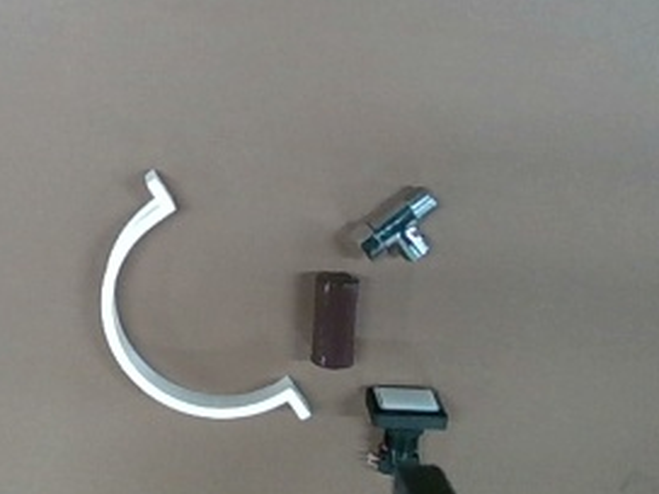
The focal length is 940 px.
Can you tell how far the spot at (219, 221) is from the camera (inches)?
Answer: 25.4 in
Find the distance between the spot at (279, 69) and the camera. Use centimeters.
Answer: 62.5 cm
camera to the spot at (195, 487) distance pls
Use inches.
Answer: 27.2 in
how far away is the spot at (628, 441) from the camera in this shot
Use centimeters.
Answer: 73.2 cm
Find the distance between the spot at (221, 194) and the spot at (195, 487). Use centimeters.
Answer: 21.7 cm
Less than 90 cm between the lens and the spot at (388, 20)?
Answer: yes
